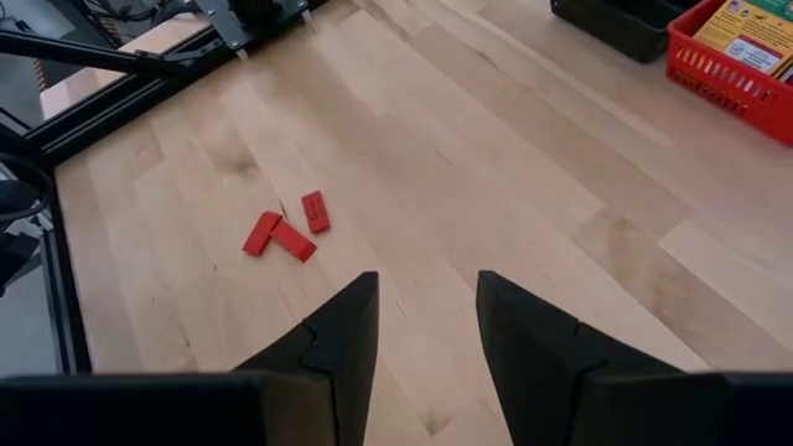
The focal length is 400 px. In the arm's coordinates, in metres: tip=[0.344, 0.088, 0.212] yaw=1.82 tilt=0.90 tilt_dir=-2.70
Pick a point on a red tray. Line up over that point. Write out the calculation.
Red tray: at (725, 81)
Where the gripper would land: (481, 390)
Gap right in the image ~ 0.240 m
Gap up in the image ~ 0.243 m
Image right, in the arm's axes = (cos(yaw), sin(yaw)) = (cos(1.82), sin(1.82)) = (-0.247, 0.969)
Image up, in the arm's axes = (-sin(yaw), cos(yaw)) = (-0.969, -0.247)
Move = gap right * image right + gap up * image up = 0.240 * (-0.247, 0.969) + 0.243 * (-0.969, -0.247) = (-0.295, 0.173) m
Target = tip + move = (0.344, 0.088) + (-0.295, 0.173) = (0.049, 0.261) m
Length of the move = sqrt((-0.295)**2 + 0.173**2) = 0.342 m
Lined up to begin with (within 0.02 m)? 0.342 >= 0.02, so no
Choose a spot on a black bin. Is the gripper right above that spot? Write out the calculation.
Black bin: at (626, 22)
Where the gripper would land: (481, 390)
Gap right in the image ~ 0.178 m
Gap up in the image ~ 0.326 m
Image right, in the arm's axes = (cos(yaw), sin(yaw)) = (cos(1.82), sin(1.82)) = (-0.247, 0.969)
Image up, in the arm's axes = (-sin(yaw), cos(yaw)) = (-0.969, -0.247)
Move = gap right * image right + gap up * image up = 0.178 * (-0.247, 0.969) + 0.326 * (-0.969, -0.247) = (-0.360, 0.092) m
Target = tip + move = (0.344, 0.088) + (-0.360, 0.092) = (-0.016, 0.180) m
Length of the move = sqrt((-0.360)**2 + 0.092**2) = 0.372 m
Lined up (within 0.02 m)? 0.372 >= 0.02, so no
